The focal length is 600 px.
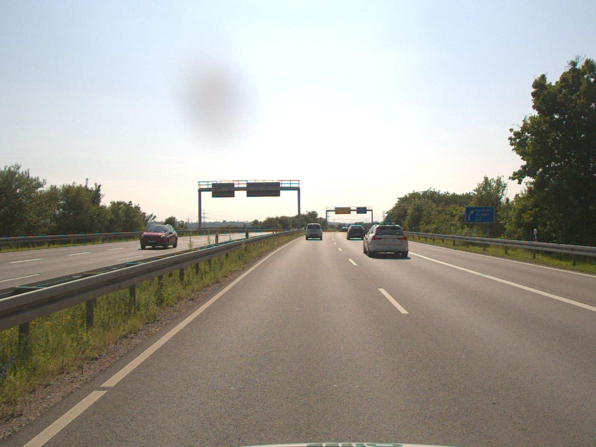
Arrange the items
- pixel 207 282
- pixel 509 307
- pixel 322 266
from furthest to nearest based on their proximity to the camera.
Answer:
pixel 322 266 → pixel 207 282 → pixel 509 307

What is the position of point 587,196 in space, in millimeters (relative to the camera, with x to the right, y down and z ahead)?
(13199, -1190, 26932)

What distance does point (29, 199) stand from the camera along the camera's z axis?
4620 cm

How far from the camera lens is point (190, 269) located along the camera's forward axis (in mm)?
16257

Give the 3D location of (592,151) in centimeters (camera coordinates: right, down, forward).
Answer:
(1338, -311, 2685)

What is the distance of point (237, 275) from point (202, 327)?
8.59m

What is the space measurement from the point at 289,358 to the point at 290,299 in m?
5.24

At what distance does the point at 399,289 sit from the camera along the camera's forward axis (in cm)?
1380

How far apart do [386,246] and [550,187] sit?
8.58m

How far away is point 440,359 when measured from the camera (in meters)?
6.72

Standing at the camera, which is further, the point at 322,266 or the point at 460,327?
the point at 322,266

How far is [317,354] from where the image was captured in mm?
7047

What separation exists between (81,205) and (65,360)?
52.3 meters

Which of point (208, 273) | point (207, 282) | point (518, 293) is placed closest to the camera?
point (518, 293)

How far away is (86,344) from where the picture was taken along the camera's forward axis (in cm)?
722

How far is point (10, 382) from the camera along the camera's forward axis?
5.55 m

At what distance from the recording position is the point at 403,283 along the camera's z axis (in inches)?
602

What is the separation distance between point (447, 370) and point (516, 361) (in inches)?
36.5

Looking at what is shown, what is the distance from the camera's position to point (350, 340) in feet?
25.5

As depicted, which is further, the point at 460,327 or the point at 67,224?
the point at 67,224

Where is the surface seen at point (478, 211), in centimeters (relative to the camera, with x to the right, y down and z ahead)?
(1266, -80, 4164)

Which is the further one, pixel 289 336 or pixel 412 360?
pixel 289 336

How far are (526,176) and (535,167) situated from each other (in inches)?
58.9
